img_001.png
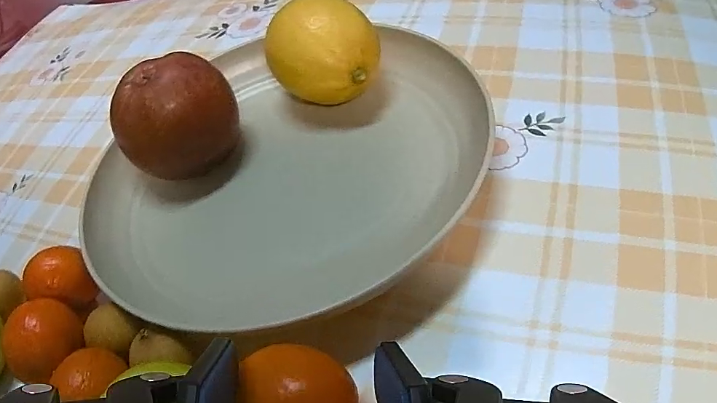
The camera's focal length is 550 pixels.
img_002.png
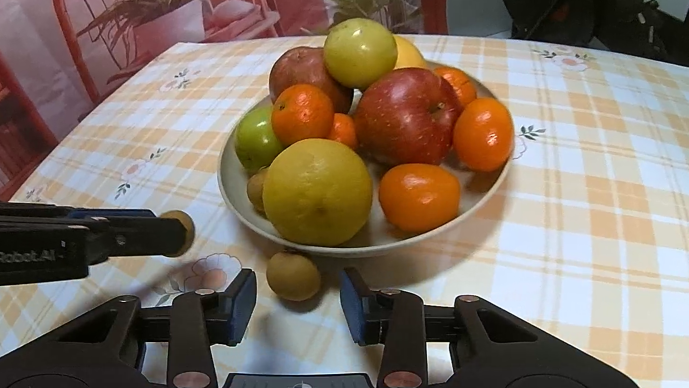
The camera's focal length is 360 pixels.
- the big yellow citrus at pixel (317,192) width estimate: 5 cm
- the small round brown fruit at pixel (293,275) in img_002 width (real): 3 cm
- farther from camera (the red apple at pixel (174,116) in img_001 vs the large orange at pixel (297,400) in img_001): the red apple
